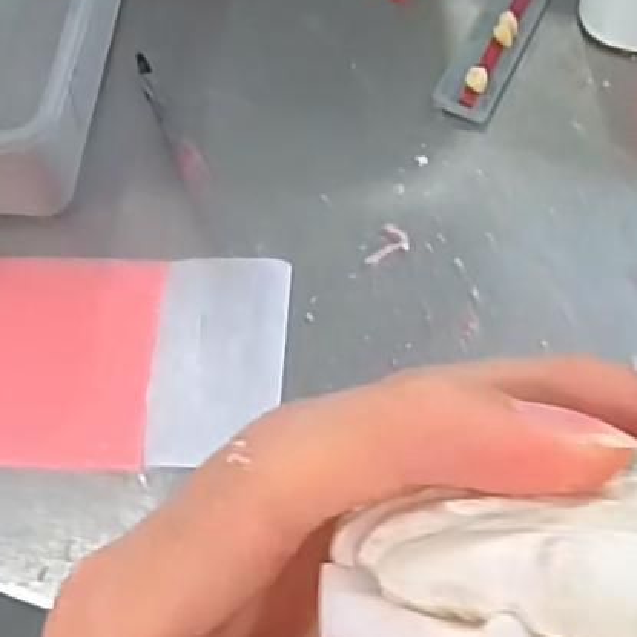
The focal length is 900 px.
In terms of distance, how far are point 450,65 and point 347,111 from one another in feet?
0.15

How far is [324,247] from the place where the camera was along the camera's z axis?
32.4cm

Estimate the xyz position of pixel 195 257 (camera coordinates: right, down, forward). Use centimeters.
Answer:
(-4.4, -2.2, 32.1)

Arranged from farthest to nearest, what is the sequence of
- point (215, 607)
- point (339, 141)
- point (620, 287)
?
1. point (339, 141)
2. point (620, 287)
3. point (215, 607)

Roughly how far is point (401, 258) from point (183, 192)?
0.09m

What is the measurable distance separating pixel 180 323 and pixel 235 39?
5.27 inches

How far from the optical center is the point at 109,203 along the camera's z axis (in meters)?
0.33

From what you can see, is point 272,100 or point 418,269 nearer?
point 418,269

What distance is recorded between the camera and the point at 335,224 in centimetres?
32.9

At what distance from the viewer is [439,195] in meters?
0.33

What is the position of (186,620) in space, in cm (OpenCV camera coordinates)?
(-1.7, 4.0, 12.2)

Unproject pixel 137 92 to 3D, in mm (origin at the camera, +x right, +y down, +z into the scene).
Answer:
(-72, -90, 356)

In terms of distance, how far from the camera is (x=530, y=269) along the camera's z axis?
31.6cm

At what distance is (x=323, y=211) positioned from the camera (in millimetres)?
332

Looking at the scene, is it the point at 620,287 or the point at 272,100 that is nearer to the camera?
the point at 620,287

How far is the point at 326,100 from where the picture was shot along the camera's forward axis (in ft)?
1.16

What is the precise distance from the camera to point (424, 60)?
35.8cm

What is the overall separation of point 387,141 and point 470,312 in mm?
79

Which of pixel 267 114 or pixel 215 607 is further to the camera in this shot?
pixel 267 114

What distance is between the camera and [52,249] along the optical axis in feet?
1.08

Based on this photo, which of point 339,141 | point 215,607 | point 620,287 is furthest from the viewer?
point 339,141

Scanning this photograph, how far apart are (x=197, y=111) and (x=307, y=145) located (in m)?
0.05

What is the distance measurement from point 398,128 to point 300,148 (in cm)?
3.9
